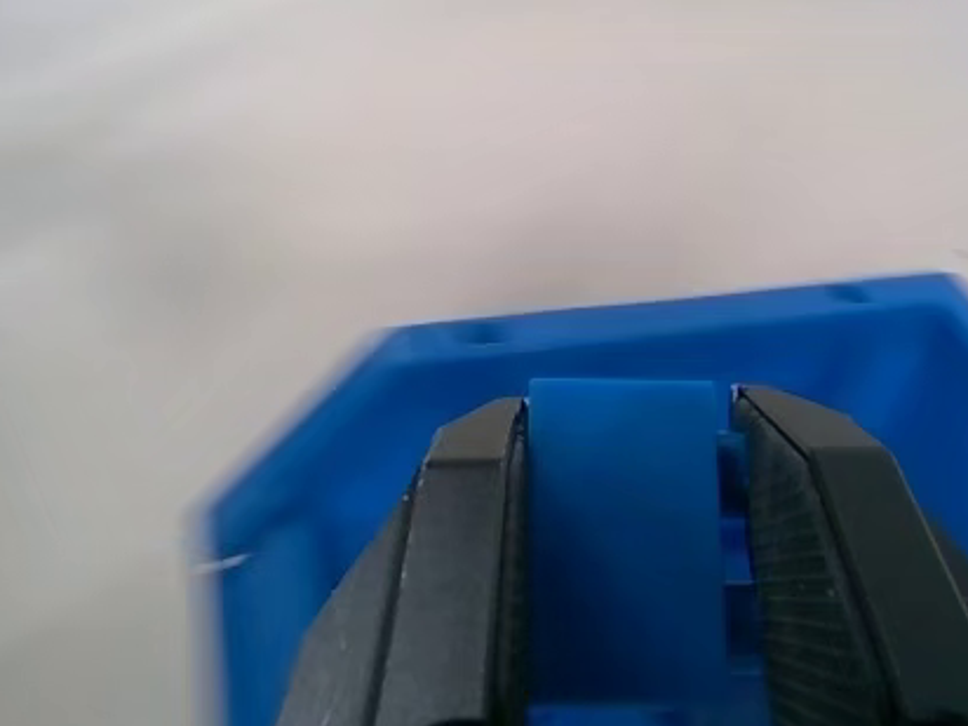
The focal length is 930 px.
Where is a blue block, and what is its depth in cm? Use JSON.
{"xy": [623, 471], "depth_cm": 9.0}
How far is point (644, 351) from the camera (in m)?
0.192
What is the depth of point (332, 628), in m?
0.064
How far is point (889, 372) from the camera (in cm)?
22.6
